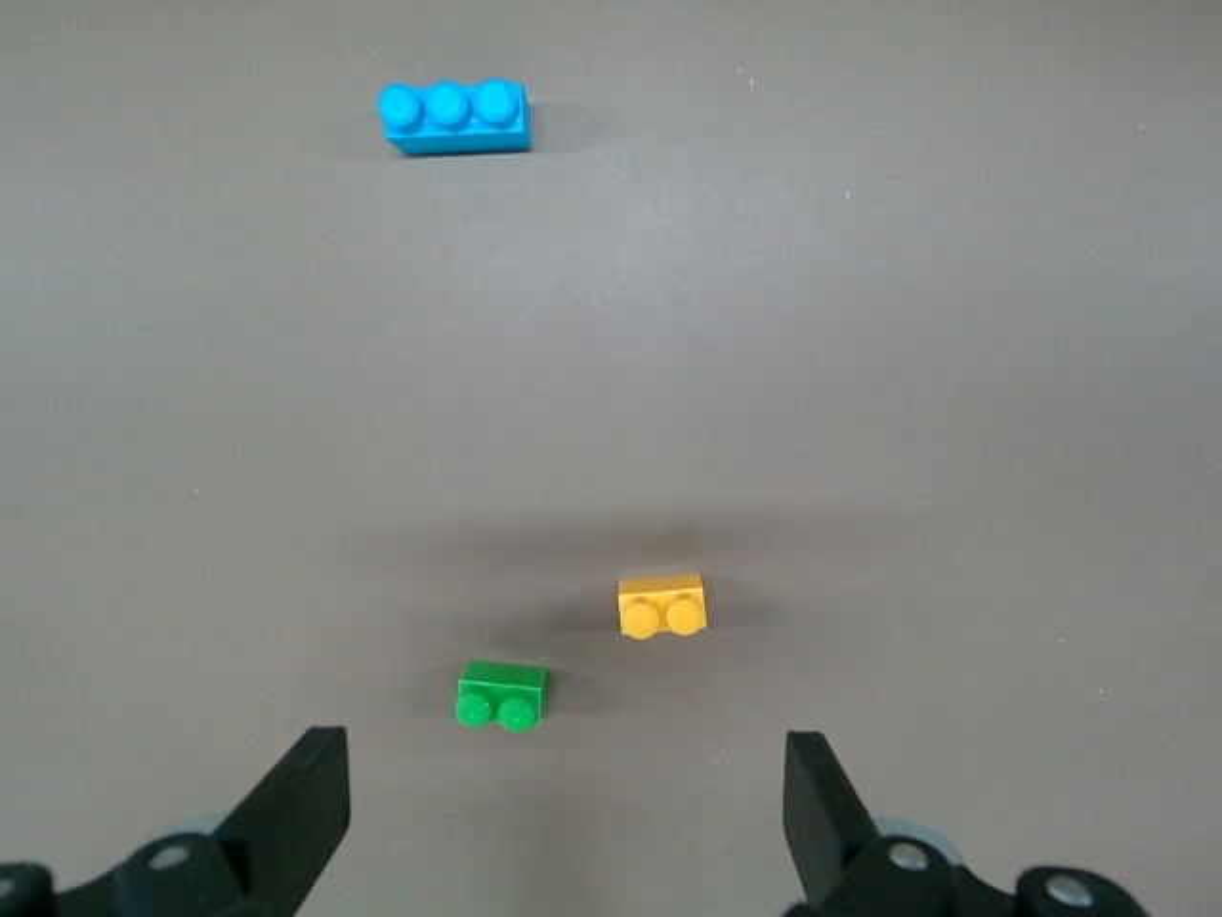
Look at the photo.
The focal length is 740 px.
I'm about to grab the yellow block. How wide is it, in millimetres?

40

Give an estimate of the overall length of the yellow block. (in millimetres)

62

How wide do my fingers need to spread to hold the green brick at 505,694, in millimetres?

64

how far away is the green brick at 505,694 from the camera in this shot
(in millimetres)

531

